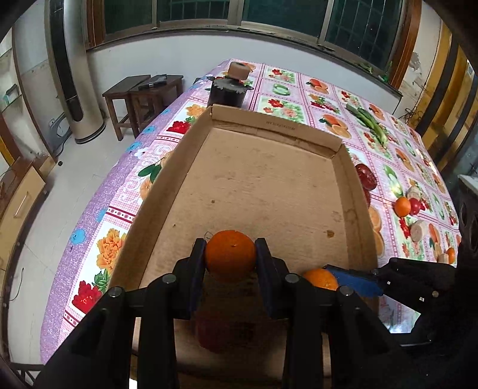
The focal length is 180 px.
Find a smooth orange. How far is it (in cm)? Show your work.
Pixel: (230, 256)
Opposite edges: (230, 229), (230, 281)
Size in pixels = 281 - 229 = 52 px
Physical size ≈ 3.2 cm
Distance from the camera = focal length · physical size / size in pixels = 180 · 3.2 / 52 = 11.1 cm
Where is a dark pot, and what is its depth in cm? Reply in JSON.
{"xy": [228, 91], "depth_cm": 24.6}
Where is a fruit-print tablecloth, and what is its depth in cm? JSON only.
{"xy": [99, 209], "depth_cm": 16.1}
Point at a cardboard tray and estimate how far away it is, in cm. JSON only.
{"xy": [352, 191], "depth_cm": 18.9}
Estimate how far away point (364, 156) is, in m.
0.279
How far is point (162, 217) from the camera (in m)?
0.161
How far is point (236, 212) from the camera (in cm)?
17.8
